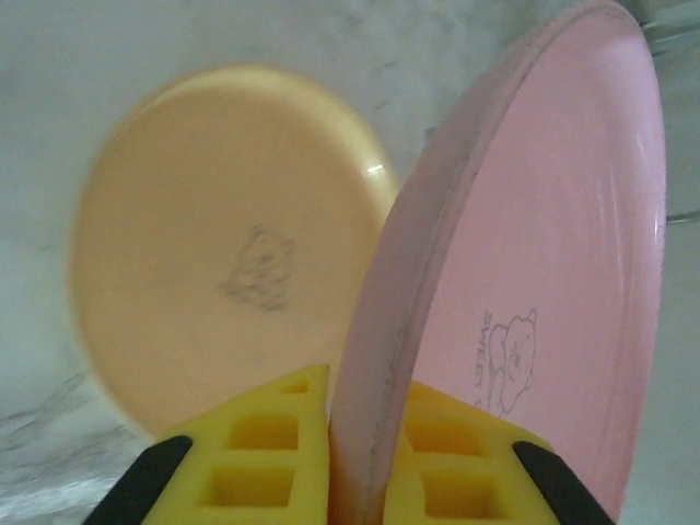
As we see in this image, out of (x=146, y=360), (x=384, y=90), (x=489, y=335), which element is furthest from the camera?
(x=384, y=90)

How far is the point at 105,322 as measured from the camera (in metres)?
0.187

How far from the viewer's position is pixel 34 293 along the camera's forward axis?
0.168m

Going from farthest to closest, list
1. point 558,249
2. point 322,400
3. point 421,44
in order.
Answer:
point 421,44, point 558,249, point 322,400

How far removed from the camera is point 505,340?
0.138 m

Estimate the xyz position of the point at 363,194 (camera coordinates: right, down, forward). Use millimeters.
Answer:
(10, -43, 277)

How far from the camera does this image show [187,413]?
21.2 cm

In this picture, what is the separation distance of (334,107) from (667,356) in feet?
2.219

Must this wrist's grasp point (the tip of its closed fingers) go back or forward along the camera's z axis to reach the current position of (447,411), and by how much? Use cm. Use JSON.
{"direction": "back", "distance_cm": 2.2}

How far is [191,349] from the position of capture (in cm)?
21.4

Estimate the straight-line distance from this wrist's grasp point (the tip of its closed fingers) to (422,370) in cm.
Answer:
2.2

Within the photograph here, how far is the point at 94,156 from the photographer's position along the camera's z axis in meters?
0.181

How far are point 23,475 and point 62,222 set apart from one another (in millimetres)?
101

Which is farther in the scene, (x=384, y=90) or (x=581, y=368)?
(x=384, y=90)

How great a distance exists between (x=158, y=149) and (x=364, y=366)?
0.177 meters

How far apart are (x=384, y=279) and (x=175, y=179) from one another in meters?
0.169

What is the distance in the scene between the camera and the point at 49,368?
0.567 feet

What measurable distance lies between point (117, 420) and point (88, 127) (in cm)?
12.9

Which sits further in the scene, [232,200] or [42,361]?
[232,200]

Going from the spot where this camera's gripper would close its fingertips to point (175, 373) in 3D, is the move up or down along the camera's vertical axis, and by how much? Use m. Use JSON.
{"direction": "down", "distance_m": 0.025}

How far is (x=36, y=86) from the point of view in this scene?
16.5cm

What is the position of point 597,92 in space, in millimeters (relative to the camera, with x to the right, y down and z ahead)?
(78, -53, 133)

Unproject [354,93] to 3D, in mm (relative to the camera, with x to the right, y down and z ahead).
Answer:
(4, -112, 287)

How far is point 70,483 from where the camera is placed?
0.180 m

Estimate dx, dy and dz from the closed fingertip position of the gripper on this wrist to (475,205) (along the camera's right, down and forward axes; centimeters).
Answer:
(3.3, -4.5, 1.9)

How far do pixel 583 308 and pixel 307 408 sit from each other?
0.450ft

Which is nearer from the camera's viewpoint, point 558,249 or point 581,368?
point 558,249
